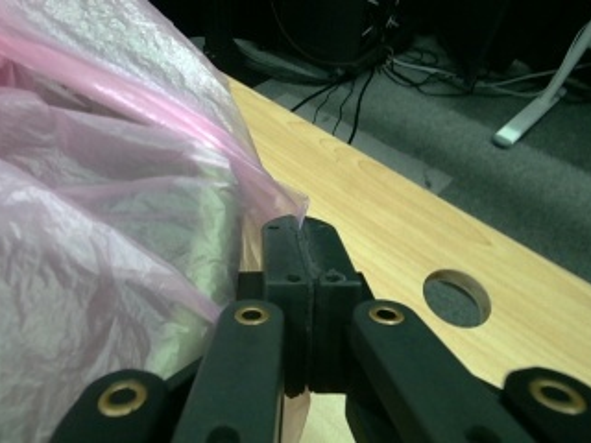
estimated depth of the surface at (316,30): 1.5 metres
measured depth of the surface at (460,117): 1.6 metres
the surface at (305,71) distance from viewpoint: 1.6 metres
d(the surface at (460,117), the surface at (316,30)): 0.6 metres
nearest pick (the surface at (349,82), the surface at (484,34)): the surface at (484,34)
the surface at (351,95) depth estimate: 1.6 metres
